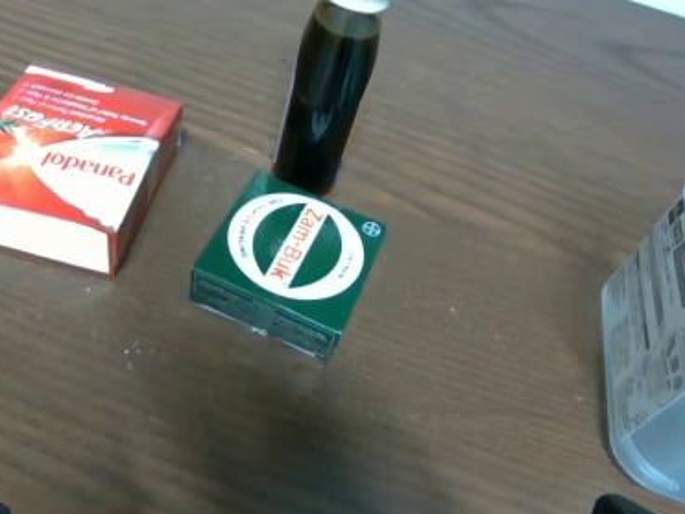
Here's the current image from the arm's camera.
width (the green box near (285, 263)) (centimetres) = 6
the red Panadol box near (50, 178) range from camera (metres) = 0.23
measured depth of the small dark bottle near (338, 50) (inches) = 9
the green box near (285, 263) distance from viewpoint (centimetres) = 24
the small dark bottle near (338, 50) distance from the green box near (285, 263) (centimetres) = 9
